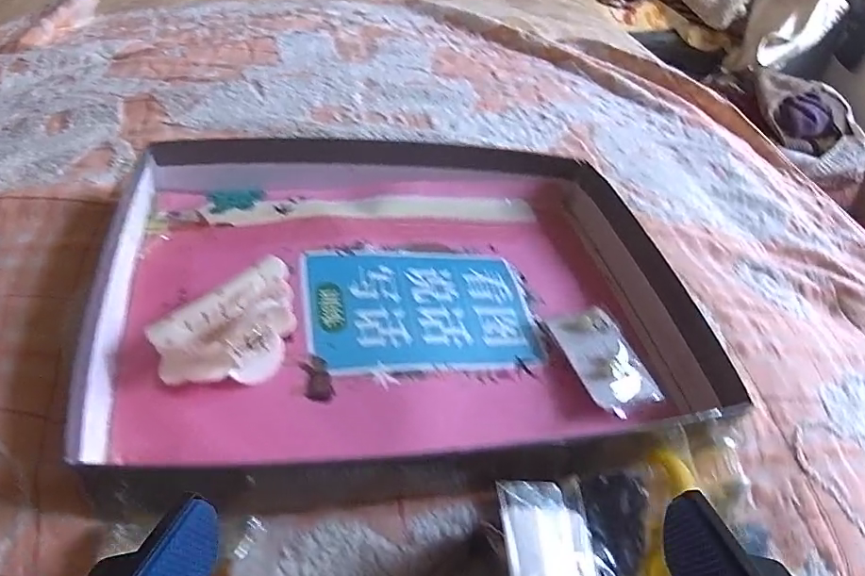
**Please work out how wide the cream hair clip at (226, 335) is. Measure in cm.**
4.7 cm

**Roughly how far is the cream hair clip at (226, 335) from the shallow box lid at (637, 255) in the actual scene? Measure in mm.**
247 mm

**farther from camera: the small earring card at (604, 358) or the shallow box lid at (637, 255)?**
the shallow box lid

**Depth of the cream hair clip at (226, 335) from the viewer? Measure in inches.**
9.4 in

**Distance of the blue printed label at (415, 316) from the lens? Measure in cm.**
29.8 cm

